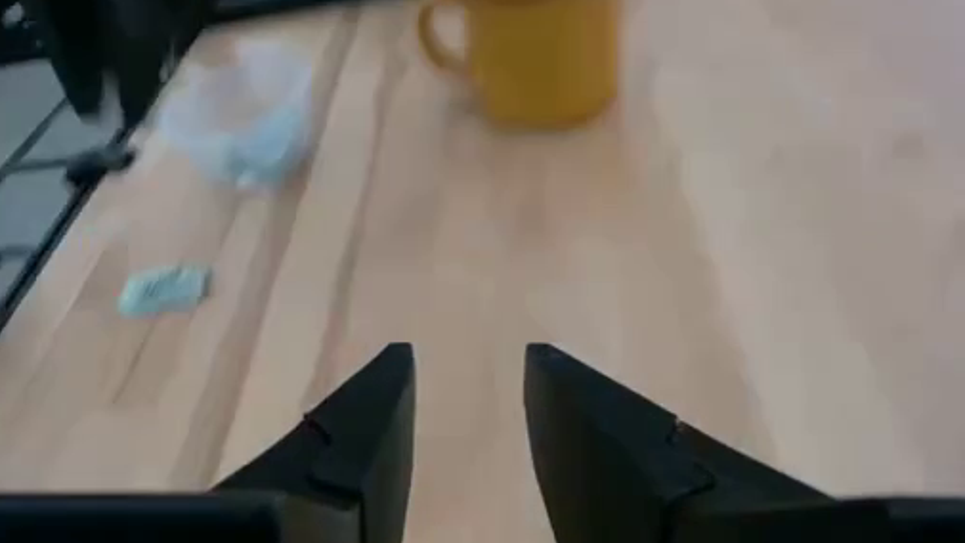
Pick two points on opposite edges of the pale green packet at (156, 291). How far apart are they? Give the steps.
True size: about 5.8 cm
Edge pixels: (119, 298), (209, 282)
Apparent size = sqrt((209 - 119)^2 + (298 - 282)^2) = 91 px
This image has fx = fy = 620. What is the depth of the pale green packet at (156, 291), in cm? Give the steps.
Distance = focal length * true size / apparent size = 620 * 5.8 / 91 = 39.5 cm
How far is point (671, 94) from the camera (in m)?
0.401
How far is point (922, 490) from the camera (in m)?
0.216
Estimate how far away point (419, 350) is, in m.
0.307
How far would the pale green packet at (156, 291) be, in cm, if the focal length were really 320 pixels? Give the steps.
Distance = focal length * true size / apparent size = 320 * 5.8 / 91 = 20.4 cm
